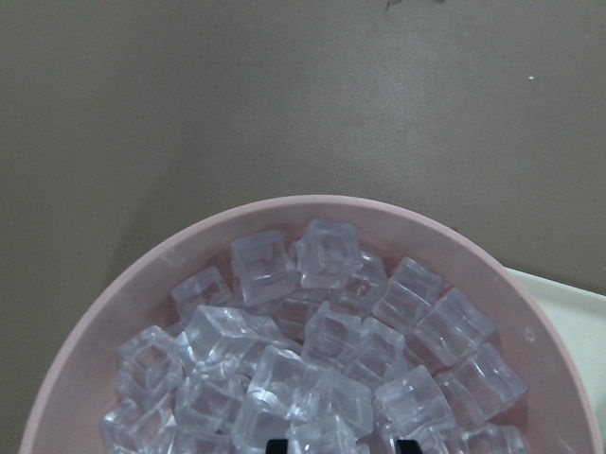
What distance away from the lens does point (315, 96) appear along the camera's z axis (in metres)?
0.283

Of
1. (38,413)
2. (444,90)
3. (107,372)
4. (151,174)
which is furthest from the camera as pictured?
(444,90)

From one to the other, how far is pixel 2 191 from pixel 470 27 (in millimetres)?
318

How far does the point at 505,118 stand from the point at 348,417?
220 mm

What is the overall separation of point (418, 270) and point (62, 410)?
5.83 inches

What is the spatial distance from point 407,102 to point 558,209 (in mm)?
120

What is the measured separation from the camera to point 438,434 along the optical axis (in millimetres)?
186

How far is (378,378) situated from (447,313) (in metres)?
0.042

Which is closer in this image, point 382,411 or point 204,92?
point 382,411

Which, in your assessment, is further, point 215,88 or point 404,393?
point 215,88

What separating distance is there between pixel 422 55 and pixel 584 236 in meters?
0.160

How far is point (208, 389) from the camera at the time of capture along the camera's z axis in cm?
18.3

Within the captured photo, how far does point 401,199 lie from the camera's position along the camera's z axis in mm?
275

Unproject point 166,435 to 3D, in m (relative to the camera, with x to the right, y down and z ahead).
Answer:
(-0.058, 0.088, 0.183)

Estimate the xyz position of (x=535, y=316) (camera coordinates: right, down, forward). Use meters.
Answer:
(0.088, 0.035, 0.167)

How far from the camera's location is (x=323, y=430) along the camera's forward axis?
0.577ft

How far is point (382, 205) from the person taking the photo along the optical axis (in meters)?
0.170

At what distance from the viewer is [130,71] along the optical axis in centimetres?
27.4

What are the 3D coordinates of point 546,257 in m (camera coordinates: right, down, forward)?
(0.154, 0.020, 0.277)

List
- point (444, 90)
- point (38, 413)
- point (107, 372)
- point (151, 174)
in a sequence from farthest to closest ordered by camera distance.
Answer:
point (444, 90) > point (151, 174) > point (107, 372) > point (38, 413)

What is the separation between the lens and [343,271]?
18.4 centimetres

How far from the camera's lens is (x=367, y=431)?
0.608ft
